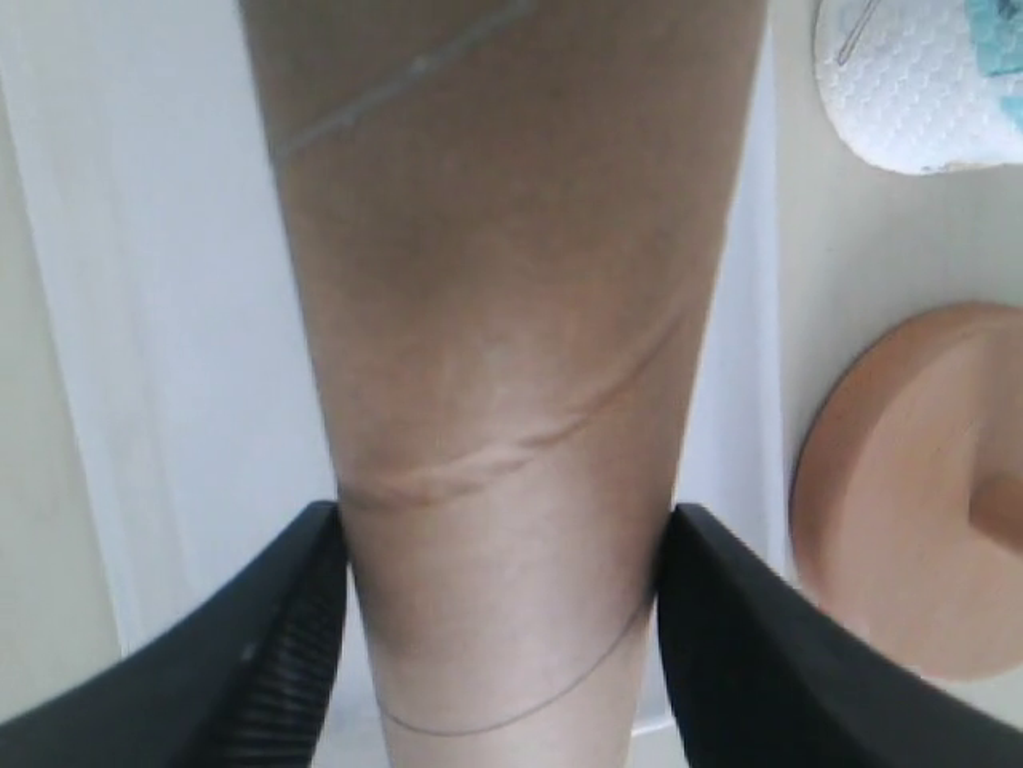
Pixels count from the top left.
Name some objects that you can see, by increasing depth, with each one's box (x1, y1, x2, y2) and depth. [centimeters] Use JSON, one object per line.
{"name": "white paper towel roll", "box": [815, 0, 1023, 174], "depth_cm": 20.7}
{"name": "round wooden lid", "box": [791, 304, 1023, 680], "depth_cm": 25.1}

